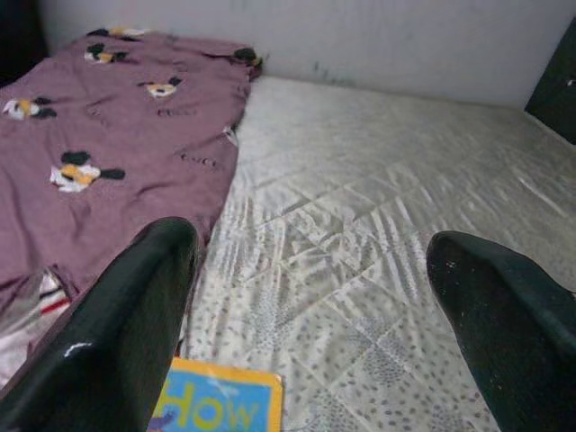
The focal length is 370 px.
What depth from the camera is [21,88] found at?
2.989ft

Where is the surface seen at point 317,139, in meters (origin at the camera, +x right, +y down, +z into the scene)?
(0.072, -0.201, 0.963)

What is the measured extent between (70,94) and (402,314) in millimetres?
925

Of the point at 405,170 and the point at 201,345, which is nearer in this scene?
the point at 201,345

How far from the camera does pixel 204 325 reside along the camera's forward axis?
18.98 inches

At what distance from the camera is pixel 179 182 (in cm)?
68.9

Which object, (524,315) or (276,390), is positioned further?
(276,390)

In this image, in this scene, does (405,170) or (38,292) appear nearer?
(38,292)

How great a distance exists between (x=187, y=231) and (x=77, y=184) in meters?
0.66

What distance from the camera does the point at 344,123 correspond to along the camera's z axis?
1069 mm

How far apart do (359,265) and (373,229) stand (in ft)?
0.35

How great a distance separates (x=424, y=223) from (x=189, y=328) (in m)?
0.49

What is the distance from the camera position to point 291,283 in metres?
0.56

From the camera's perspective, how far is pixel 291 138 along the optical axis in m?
0.95

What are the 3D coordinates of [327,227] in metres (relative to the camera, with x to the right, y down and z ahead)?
(0.069, 0.020, 0.680)

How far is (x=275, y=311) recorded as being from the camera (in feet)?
1.69

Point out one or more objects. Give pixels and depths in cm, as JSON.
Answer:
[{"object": "book", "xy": [221, 404], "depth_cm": 39.5}]

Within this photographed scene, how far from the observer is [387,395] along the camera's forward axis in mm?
437
